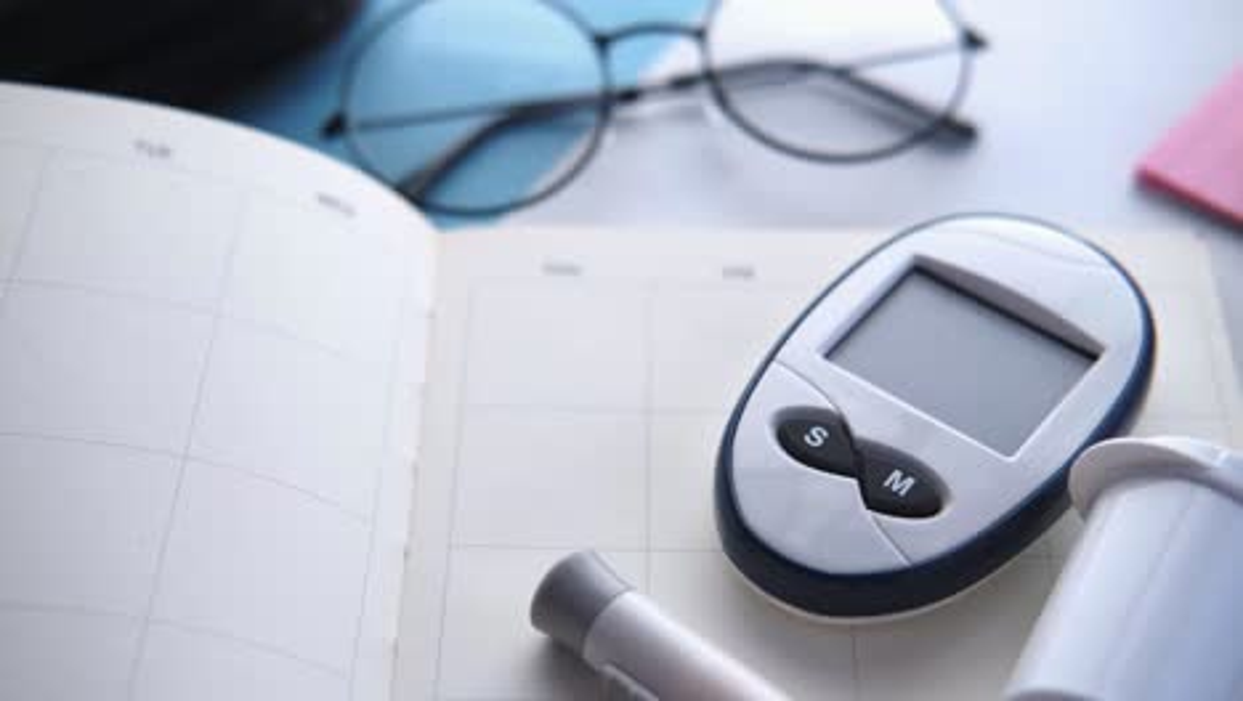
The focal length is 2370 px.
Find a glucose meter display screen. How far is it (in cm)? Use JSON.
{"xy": [962, 362], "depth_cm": 38.3}
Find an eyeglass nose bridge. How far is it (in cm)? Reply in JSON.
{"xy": [649, 33], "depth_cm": 45.7}
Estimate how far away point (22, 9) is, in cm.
41.7
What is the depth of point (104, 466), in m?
0.357
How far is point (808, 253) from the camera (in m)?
0.412
